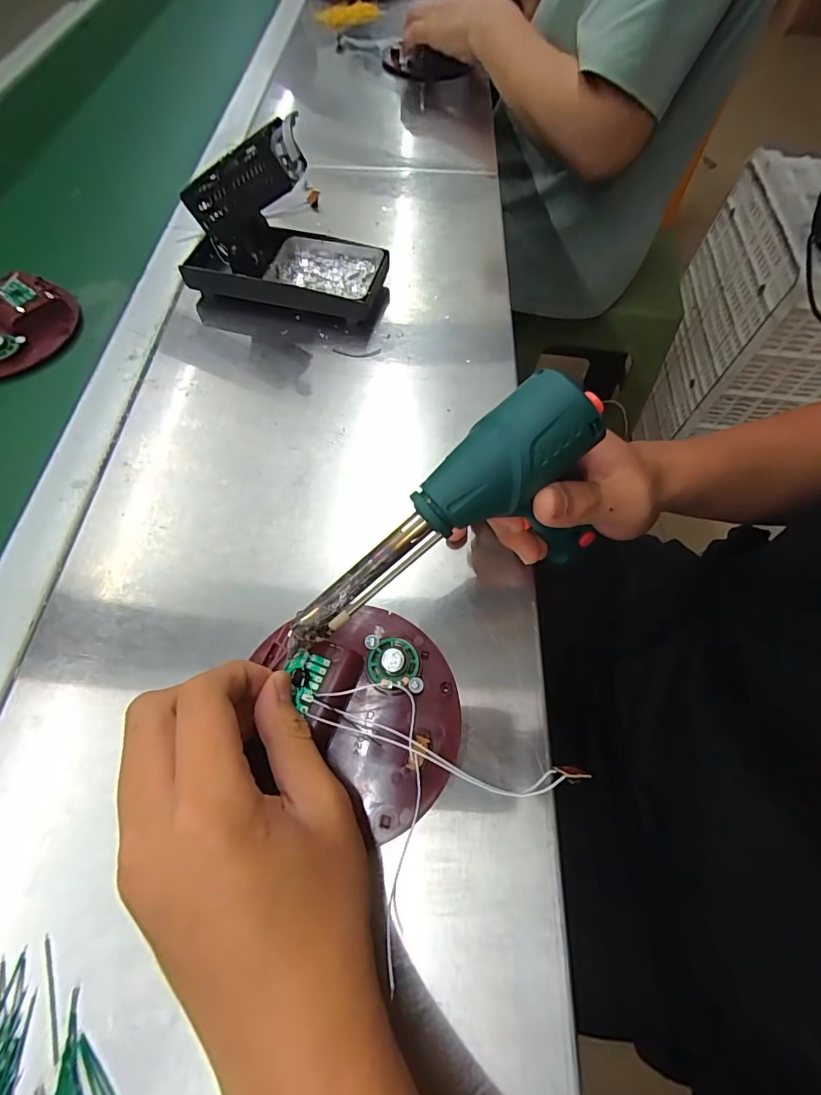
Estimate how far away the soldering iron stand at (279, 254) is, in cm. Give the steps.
Opposite edges: (294, 112), (294, 314)
True span ≈ 16.4 cm
Apparent span = 314 - 112 = 202 px
Focal length ≈ 460 px
Depth = focal length * true span / apparent span = 460 * 16.4 / 202 = 37.3 cm
